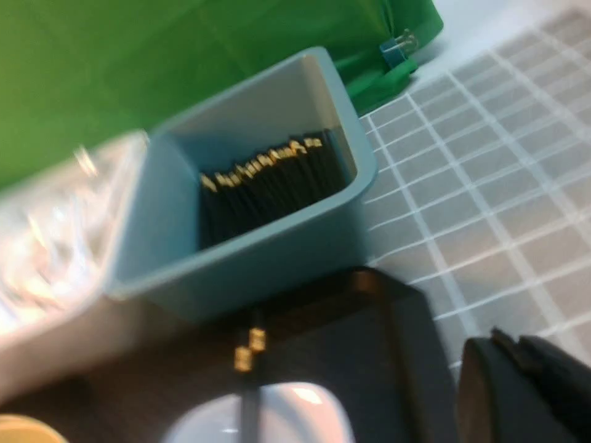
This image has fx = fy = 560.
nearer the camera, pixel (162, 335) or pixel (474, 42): Pixel (162, 335)
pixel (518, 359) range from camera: 3.9 in
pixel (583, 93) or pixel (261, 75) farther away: Pixel (261, 75)
